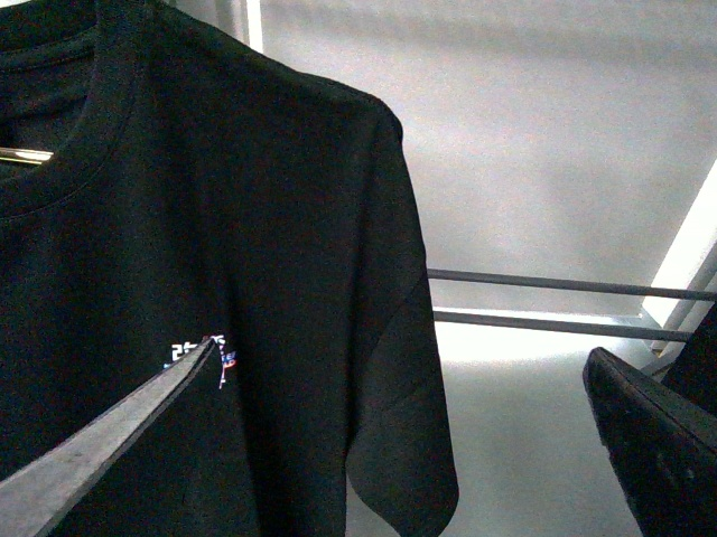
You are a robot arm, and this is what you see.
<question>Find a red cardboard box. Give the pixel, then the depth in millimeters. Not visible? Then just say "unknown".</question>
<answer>unknown</answer>
<question>At which pixel can you see the T-shirt, and how far away, in millimeters? Not visible? Then just say "unknown".</question>
<answer>(224, 224), 255mm</answer>
<question>In terms of distance to the camera, which is greater: the surface at (620, 463) or the surface at (124, 24)?</question>
<answer>surface at (124, 24)</answer>
<question>Let me know the depth of the surface at (319, 132). In millimeters, please. Digits only.</question>
<answer>240</answer>
